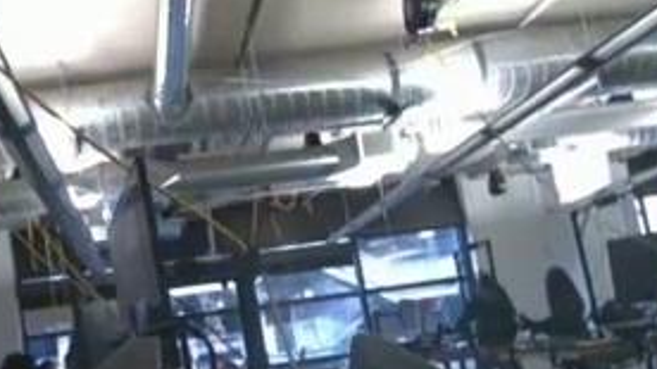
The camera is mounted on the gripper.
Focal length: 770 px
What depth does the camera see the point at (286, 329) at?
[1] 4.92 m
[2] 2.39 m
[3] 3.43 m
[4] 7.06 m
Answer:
[1]
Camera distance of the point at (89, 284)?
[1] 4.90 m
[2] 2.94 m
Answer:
[1]
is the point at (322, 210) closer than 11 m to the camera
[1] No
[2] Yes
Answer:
[2]
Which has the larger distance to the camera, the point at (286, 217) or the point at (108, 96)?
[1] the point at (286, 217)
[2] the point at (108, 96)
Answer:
[1]
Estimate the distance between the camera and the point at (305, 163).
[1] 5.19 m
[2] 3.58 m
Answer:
[1]
